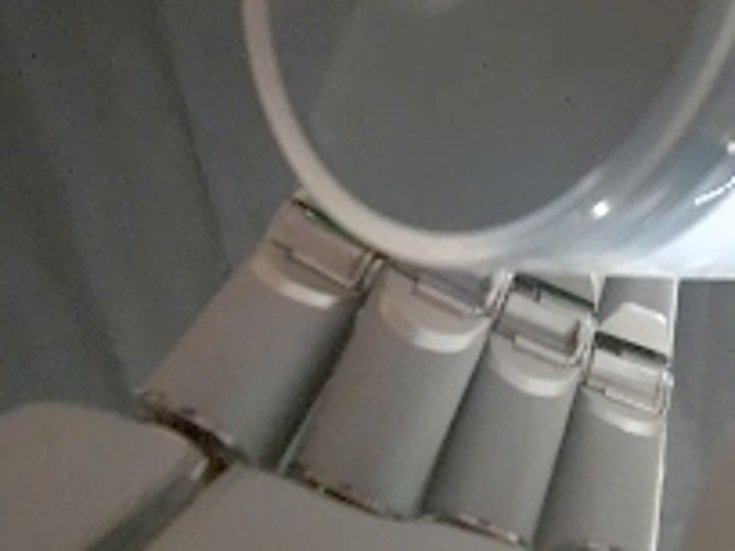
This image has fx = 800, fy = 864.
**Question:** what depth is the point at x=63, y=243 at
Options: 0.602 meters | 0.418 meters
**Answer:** 0.602 meters

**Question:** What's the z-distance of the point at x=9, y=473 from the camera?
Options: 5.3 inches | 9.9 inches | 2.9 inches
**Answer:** 2.9 inches

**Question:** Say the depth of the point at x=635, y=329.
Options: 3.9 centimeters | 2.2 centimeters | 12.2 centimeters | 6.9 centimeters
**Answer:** 12.2 centimeters

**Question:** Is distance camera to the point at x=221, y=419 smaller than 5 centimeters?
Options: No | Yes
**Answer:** No

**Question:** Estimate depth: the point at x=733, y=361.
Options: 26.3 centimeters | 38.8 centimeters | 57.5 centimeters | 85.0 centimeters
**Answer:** 85.0 centimeters

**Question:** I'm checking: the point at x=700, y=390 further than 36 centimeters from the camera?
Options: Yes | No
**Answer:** Yes

